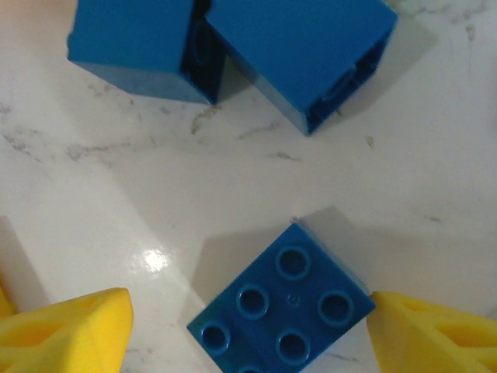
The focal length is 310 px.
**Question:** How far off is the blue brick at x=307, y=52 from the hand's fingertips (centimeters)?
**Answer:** 7.3 centimeters

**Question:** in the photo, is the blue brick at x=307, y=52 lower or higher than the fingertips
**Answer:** higher

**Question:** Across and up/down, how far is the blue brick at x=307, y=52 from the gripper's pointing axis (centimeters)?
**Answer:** 1.4 centimeters right / 7.1 centimeters up

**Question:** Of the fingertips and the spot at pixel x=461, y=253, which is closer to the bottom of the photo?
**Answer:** the fingertips

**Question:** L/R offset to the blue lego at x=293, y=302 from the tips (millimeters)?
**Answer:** 12 millimeters right

